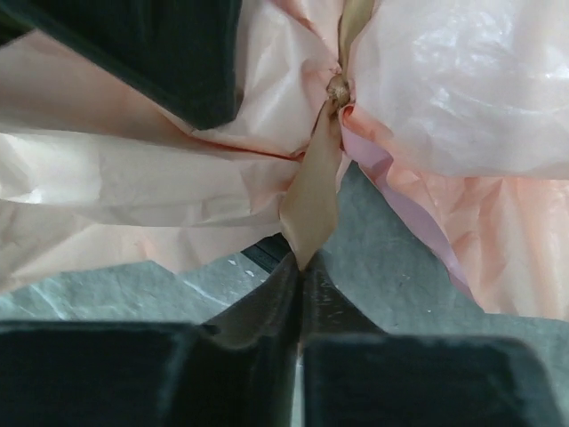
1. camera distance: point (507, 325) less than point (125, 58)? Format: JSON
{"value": false}
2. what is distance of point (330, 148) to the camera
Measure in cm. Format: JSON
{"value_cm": 13.1}
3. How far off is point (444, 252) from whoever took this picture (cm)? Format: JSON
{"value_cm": 13.0}
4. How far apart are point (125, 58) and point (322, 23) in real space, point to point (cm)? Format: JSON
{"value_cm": 6.3}
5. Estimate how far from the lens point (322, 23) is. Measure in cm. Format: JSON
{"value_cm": 12.2}
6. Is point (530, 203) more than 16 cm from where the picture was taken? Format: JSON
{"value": false}
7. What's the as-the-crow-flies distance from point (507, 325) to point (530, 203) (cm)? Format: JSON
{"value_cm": 6.9}
